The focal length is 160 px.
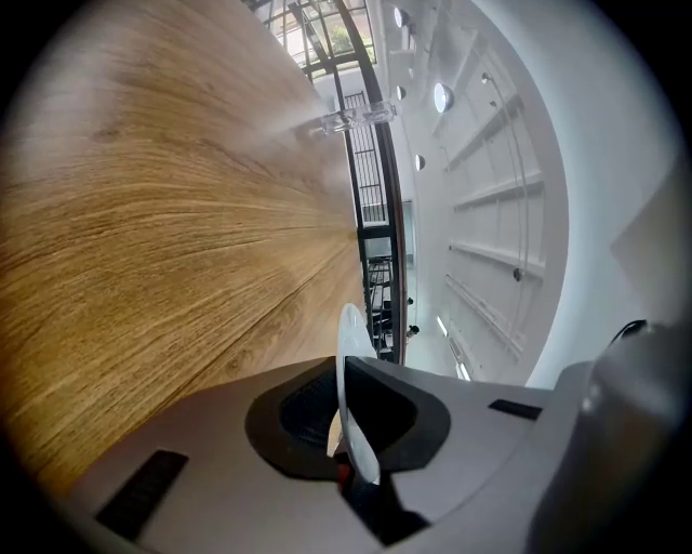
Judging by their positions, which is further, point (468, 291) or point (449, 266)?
point (449, 266)

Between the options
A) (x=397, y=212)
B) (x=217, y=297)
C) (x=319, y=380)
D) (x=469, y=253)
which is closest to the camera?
(x=319, y=380)

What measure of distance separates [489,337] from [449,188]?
3.931 metres

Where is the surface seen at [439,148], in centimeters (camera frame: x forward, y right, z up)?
(347.2, 262.1, 352.4)

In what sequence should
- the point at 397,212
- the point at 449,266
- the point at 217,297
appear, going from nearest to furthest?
1. the point at 217,297
2. the point at 397,212
3. the point at 449,266

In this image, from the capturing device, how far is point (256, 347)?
6.50 inches

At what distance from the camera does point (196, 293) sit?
10.8 centimetres

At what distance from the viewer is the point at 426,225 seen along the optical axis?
4.588 metres

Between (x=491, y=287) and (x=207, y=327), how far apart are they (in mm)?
4082

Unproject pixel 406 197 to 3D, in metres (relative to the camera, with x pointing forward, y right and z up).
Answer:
(4.575, 1.884, 2.419)

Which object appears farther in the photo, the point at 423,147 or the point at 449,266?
the point at 449,266

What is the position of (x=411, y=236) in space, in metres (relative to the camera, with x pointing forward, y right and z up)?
(5.136, 2.218, 1.322)

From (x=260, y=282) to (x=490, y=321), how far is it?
152.02 inches

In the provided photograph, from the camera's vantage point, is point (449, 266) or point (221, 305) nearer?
point (221, 305)

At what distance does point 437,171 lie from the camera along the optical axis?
12.508 feet

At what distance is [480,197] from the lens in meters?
2.755

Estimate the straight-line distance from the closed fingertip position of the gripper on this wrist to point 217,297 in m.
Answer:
0.130

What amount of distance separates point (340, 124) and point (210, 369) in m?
0.522

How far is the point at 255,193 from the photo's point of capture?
172mm

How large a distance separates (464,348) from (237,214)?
187.71 inches

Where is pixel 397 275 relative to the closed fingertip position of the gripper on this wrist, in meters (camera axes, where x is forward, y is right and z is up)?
(0.687, 0.256, 0.057)

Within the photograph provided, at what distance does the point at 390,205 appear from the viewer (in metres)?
0.708

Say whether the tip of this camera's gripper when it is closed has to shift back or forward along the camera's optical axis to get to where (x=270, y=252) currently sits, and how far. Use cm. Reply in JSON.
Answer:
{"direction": "forward", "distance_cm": 9.2}

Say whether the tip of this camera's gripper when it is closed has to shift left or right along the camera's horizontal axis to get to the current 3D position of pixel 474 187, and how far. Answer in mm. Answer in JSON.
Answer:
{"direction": "right", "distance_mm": 3016}

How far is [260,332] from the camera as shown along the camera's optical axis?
0.174 meters

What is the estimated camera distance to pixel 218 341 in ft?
0.402

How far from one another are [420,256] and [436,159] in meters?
2.984
